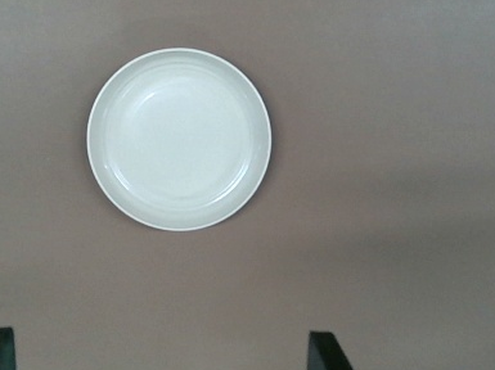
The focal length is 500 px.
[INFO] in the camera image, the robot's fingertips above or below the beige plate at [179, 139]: Below.
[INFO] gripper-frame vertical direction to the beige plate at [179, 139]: Up.
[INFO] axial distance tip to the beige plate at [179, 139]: 40.2 cm.
